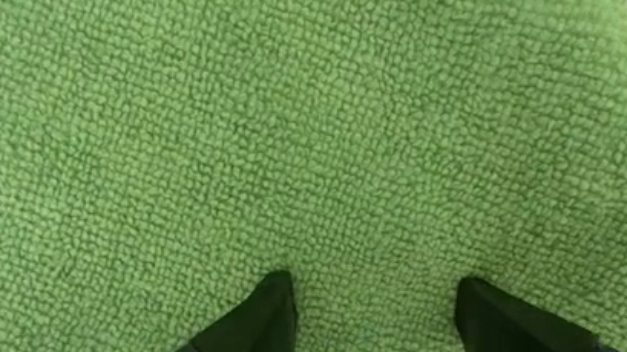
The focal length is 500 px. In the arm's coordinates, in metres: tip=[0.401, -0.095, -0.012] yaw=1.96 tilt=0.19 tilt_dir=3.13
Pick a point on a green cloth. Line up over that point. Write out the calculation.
Green cloth: at (158, 120)
Going straight down, the gripper lands at: (384, 309)
Gap right in the picture ≈ -0.048 m
Gap up in the picture ≈ 0.041 m
Picture right, in the arm's axes = (cos(yaw), sin(yaw)) = (cos(1.96), sin(1.96)) = (-0.379, 0.925)
Picture up, in the arm's axes = (-sin(yaw), cos(yaw)) = (-0.925, -0.379)
Move = gap right × picture right + gap up × picture up = -0.048 × (-0.379, 0.925) + 0.041 × (-0.925, -0.379) = (-0.020, -0.060) m
New position = tip + move = (0.401, -0.095) + (-0.020, -0.060) = (0.381, -0.155) m
Distance to move = √((-0.020)² + (-0.060)²) = 0.063 m
Lined up to begin with (within 0.02 m)? 0.063 ≥ 0.02, so no
